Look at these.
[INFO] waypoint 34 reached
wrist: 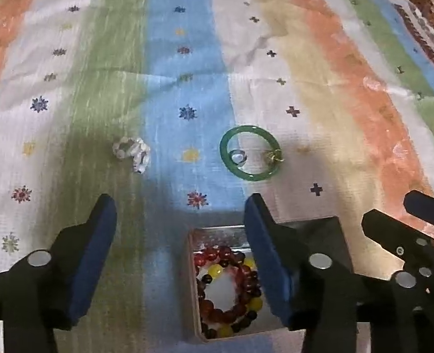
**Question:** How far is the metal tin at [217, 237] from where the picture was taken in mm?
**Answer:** 265 mm

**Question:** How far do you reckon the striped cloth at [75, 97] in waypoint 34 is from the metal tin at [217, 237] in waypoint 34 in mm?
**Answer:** 241 mm

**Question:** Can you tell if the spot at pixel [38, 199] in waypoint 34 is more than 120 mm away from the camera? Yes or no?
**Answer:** Yes

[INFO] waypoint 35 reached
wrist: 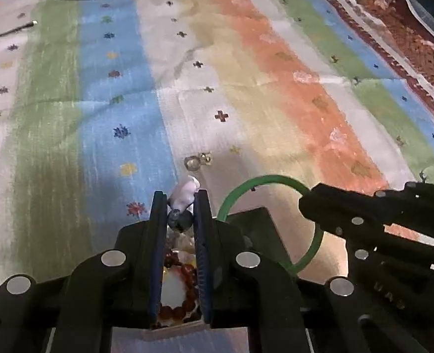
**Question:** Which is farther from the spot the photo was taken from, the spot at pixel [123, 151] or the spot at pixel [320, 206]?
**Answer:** The spot at pixel [123, 151]

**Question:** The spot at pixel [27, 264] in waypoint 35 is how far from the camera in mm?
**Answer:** 262 mm

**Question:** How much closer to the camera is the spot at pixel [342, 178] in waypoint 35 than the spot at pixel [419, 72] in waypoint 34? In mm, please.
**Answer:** 145 mm

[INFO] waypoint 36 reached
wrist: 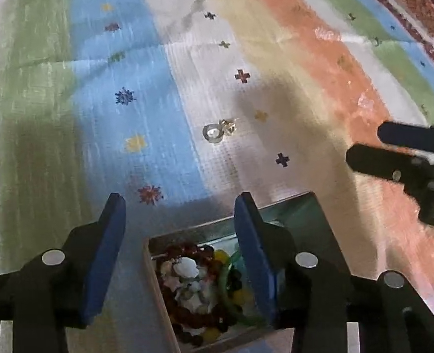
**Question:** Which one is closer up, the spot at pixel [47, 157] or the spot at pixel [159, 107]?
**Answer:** The spot at pixel [47, 157]

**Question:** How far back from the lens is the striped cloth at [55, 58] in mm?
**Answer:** 309 mm

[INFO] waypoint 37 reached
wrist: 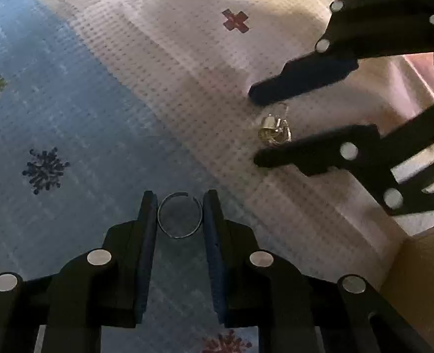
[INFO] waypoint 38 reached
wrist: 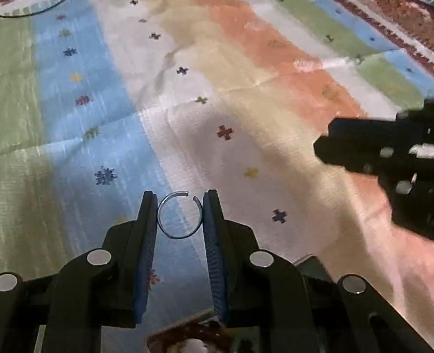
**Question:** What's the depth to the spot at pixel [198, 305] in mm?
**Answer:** 250 mm

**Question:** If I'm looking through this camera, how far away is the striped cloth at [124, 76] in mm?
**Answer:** 384 mm

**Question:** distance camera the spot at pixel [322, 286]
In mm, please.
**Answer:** 81 mm

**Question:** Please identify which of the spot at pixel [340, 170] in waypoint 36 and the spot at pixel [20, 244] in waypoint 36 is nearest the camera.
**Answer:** The spot at pixel [20, 244] in waypoint 36

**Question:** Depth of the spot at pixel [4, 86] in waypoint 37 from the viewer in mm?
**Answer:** 130 mm

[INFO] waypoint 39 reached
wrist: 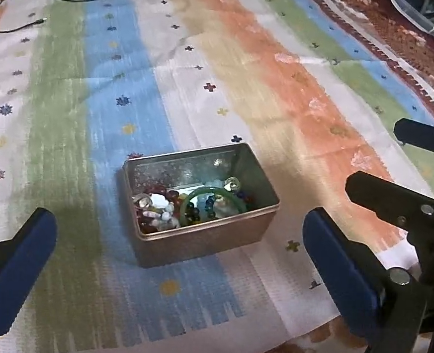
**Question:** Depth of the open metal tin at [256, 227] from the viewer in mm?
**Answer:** 309 mm

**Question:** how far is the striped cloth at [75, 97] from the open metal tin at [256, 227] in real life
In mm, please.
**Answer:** 329 mm

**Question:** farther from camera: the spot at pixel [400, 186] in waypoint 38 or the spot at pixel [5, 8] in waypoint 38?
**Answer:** The spot at pixel [5, 8] in waypoint 38

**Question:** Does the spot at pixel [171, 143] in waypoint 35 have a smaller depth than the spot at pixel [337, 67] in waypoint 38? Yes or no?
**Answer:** Yes

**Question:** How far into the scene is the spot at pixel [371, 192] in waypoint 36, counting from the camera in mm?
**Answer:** 334 mm

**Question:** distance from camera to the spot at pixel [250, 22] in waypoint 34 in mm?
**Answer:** 496 mm

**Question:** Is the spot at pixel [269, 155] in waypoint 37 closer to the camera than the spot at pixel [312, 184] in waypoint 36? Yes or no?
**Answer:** Yes

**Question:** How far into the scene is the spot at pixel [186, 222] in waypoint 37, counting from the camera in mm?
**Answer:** 135 mm

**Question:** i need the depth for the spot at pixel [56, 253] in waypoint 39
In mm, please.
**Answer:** 280 mm

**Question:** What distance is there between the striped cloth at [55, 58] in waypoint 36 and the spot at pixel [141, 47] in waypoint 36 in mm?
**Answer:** 109 mm

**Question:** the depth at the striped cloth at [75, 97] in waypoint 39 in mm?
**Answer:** 423 mm

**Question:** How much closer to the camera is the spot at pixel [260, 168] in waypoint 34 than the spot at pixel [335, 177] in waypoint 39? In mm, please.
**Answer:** 64 mm

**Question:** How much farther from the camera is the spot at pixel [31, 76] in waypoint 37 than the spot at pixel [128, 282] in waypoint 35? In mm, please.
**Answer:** 55 mm

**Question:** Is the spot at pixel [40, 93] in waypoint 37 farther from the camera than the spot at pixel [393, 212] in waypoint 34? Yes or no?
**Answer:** No

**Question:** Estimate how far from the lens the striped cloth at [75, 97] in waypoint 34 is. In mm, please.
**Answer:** 339 mm

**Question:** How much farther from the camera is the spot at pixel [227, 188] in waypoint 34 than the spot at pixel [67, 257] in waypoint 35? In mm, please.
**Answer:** 54 mm

